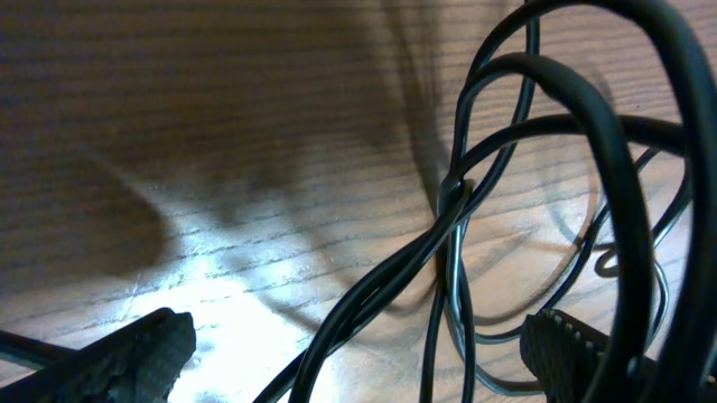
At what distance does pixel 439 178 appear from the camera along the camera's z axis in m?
0.149

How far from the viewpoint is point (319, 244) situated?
0.133 meters

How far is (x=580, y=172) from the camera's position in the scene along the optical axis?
0.188m

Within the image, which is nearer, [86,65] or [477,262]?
[86,65]

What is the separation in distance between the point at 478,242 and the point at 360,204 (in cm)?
6.6

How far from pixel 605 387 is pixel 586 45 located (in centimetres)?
16.0

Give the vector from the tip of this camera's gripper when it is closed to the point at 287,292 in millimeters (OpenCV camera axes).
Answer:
(-26, -1, 37)

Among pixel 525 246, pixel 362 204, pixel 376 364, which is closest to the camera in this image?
pixel 362 204

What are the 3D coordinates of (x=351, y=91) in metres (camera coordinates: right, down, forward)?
(-0.003, -0.037, 0.123)

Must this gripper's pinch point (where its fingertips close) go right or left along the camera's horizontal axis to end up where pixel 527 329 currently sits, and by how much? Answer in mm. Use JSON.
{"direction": "right", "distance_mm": 43}

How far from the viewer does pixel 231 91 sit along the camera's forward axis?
0.350 feet

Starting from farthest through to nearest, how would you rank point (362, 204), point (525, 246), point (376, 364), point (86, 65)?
point (525, 246) > point (376, 364) > point (362, 204) > point (86, 65)

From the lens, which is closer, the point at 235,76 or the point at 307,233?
the point at 235,76

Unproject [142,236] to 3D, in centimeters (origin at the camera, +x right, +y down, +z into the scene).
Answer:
(-6.4, 1.0, 10.6)

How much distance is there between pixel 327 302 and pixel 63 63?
108 millimetres

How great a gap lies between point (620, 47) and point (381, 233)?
0.152 meters

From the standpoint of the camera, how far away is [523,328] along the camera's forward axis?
9.4cm

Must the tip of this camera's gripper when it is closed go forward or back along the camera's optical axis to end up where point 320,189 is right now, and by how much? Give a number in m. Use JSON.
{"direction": "forward", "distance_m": 0.032}

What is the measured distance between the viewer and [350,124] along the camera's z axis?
0.126 meters

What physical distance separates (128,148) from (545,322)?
0.116 metres

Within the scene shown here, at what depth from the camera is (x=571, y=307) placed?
0.218 m

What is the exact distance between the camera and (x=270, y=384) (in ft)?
0.422

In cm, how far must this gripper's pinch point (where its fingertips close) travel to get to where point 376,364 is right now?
7.6

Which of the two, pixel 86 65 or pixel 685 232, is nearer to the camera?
pixel 86 65

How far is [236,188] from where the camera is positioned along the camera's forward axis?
0.376 feet

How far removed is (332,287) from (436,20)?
0.105 meters

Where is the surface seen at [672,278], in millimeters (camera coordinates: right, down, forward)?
(230, 56, 265)
